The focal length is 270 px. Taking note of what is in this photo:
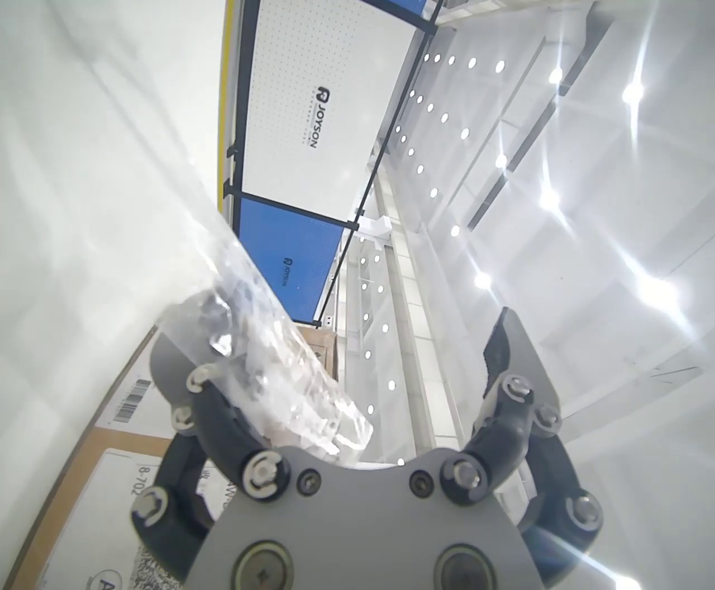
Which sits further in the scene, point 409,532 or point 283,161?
point 283,161

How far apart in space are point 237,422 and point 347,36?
2256 mm

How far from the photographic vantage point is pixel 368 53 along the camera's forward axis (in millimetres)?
1659

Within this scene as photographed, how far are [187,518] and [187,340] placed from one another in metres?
0.047

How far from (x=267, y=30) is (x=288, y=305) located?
93.30 inches

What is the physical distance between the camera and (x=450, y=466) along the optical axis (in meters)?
0.057

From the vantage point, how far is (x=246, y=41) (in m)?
1.598

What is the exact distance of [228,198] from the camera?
7.477 ft

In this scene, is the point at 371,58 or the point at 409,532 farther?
the point at 371,58

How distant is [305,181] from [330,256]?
756 millimetres

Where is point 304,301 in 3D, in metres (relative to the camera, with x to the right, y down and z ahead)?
(-0.699, 0.079, 3.077)

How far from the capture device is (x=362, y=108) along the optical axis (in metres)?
1.872

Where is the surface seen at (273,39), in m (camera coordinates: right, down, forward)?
(-0.587, -1.618, 1.596)

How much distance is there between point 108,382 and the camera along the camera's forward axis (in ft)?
0.573

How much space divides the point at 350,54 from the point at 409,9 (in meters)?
0.436

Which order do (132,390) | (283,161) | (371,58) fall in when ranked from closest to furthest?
1. (132,390)
2. (371,58)
3. (283,161)

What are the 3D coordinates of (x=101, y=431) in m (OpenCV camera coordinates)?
(-0.167, 0.087, 0.157)

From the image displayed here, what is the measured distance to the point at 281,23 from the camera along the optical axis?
154.5 centimetres

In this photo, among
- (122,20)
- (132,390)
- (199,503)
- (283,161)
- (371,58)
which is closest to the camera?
(199,503)

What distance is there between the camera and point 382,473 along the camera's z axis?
6.0 centimetres

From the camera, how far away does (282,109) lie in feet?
6.111

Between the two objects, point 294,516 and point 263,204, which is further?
point 263,204

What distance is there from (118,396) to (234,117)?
7.771 ft
